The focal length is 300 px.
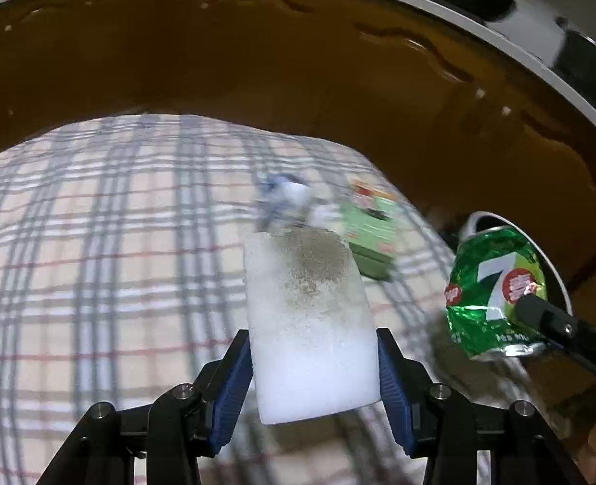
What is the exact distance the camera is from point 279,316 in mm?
107

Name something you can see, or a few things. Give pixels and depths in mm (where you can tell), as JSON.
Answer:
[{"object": "blurred blue-and-white wrapper", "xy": [285, 199], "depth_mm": 230}, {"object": "green carton", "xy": [371, 238], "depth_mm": 234}, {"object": "white foam block", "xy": [309, 325], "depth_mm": 105}, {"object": "white ledge", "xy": [538, 68]}, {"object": "plaid cloth", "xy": [85, 281], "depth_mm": 171}, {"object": "can", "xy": [494, 293], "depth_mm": 147}]

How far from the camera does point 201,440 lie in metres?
0.06

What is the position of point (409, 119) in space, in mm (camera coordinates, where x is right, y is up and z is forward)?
(269, 306, 650)

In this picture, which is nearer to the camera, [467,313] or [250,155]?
[467,313]

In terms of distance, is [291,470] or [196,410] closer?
[196,410]

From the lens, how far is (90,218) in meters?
0.21

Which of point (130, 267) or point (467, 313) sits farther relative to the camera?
point (130, 267)

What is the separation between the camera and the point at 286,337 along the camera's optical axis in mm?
101

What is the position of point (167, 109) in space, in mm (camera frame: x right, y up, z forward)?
(-596, 611, 1168)

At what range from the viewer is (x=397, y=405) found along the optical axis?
0.244 feet

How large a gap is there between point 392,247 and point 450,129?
53.6 centimetres

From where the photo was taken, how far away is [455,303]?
161 mm

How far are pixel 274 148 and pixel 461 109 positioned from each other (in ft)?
1.62

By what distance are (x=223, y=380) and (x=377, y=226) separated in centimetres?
19.4

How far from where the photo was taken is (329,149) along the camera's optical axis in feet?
1.27

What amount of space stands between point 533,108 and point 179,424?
29.50 inches

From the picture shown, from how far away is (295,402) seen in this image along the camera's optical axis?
8.8 centimetres
